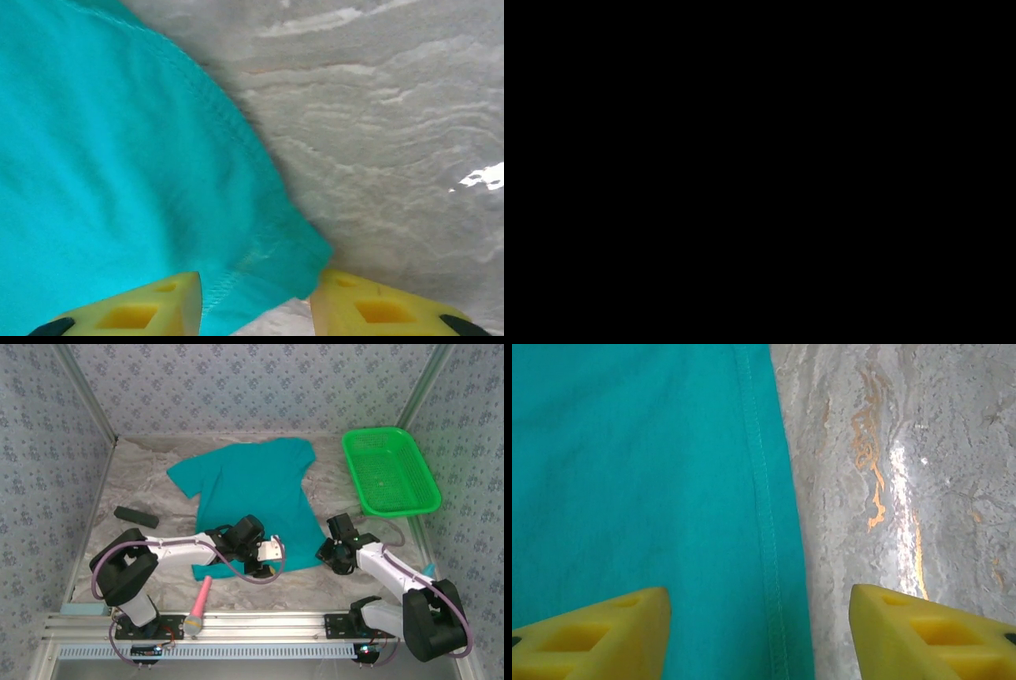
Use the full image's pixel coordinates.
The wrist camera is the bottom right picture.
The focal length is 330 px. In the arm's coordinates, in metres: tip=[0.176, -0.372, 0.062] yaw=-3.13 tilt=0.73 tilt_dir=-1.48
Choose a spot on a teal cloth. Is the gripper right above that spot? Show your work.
Teal cloth: at (624, 448)
Spot straight below the gripper: (766, 595)
Error right in the picture: about -0.066 m
Error up in the picture: about 0.067 m
Picture right, in the arm's axes = (cos(yaw), sin(yaw)) = (cos(-3.13), sin(-3.13)) = (-1.000, -0.012)
Picture up, in the arm's axes = (-sin(yaw), cos(yaw)) = (0.012, -1.000)
Move = error right * picture right + error up * picture up = -0.066 * (-1.000, -0.012) + 0.067 * (0.012, -1.000) = (0.067, -0.066) m
New position = tip + move = (0.176, -0.372) + (0.067, -0.066) = (0.243, -0.438) m
Length of the move = sqrt(0.067^2 + (-0.066)^2) = 0.094 m
Lined up (within 0.02 m)? 0.094 >= 0.02, so no
